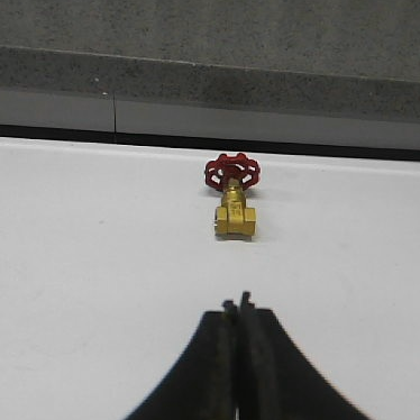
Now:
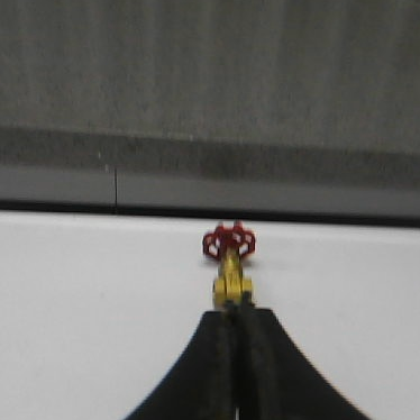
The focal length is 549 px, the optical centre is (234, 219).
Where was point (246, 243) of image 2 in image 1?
[250, 174]
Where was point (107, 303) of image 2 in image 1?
[107, 231]
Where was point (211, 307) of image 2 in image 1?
[213, 237]
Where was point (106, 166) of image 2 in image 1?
[104, 92]
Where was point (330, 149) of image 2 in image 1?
[339, 77]
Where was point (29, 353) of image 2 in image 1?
[28, 277]
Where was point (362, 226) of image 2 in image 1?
[369, 160]
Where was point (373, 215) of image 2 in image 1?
[381, 148]
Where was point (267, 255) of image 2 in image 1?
[272, 185]
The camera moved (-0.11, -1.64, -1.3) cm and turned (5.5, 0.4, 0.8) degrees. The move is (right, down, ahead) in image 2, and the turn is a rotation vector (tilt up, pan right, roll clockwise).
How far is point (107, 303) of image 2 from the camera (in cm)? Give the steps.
Same point in image 1: (107, 231)
Lens distortion: small
Corrected for the turn = (107, 231) rotated by (-5.5, -0.4, -0.8) degrees = (103, 286)
Parallax in y = 286 - 303 = -17 px
Pixels from centre = 286 - 219 = 67 px
Depth = (focal length × move down - pixels from centre × move ahead) / parallax = (549 × (-1.64) - 67 × (-1.3)) / (-17) = (-900.36 - (-87.1)) / (-17) = -813.26 / (-17) = 47.8 cm
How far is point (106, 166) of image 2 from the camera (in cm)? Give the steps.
Same point in image 1: (104, 92)
Lens distortion: small
Corrected for the turn = (104, 92) rotated by (-5.5, -0.4, -0.8) degrees = (101, 148)
Parallax in y = 148 - 166 = -18 px
Pixels from centre = 148 - 219 = -71 px
Depth = (focal length × move down - pixels from centre × move ahead) / parallax = (549 × (-1.64) - (-71) × (-1.3)) / (-18) = (-900.36 - 92.3) / (-18) = -992.66 / (-18) = 55.1 cm
